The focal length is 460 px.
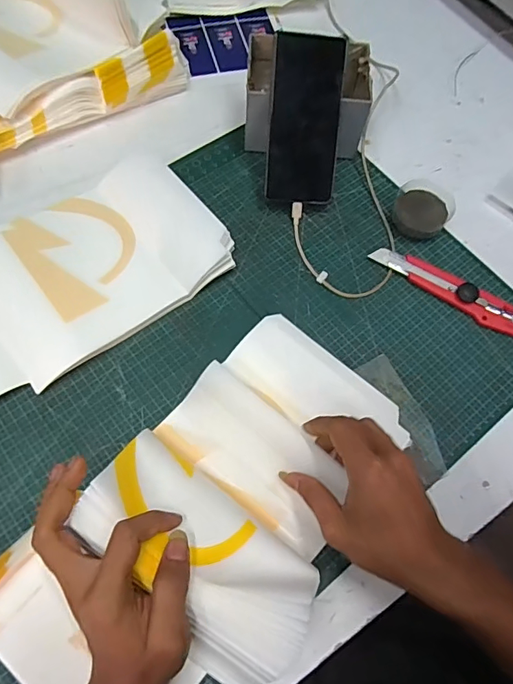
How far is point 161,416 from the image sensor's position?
42.6 cm

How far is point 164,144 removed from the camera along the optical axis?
552mm

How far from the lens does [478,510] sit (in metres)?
0.410

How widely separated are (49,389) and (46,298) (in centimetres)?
8.8

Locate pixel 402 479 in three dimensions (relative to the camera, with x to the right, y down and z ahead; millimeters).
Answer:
(105, 99, 328)

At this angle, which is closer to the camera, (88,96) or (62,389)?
(62,389)

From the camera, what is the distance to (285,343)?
44.3cm

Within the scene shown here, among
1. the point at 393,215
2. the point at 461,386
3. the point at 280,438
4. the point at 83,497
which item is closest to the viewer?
the point at 83,497

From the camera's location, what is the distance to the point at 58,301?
0.442 metres

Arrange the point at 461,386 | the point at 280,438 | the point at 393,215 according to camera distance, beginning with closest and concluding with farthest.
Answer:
the point at 280,438
the point at 461,386
the point at 393,215

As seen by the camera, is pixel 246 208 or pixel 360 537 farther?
pixel 246 208

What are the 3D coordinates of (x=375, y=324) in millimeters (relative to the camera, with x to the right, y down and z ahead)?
(124, -18, 477)

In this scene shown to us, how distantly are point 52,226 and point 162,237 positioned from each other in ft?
0.378

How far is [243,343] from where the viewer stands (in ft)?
1.446

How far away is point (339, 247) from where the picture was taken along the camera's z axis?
1.685 feet

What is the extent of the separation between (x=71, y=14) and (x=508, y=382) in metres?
0.684

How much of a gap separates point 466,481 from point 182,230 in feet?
1.216

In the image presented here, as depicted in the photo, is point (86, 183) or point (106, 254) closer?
point (106, 254)

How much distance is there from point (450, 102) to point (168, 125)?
0.382 metres

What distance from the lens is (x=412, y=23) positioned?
68.8 centimetres

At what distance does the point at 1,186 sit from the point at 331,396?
43.8 centimetres

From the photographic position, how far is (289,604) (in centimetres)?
29.0

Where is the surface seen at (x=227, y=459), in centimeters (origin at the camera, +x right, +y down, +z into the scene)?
(-2.6, 10.4, 40.7)
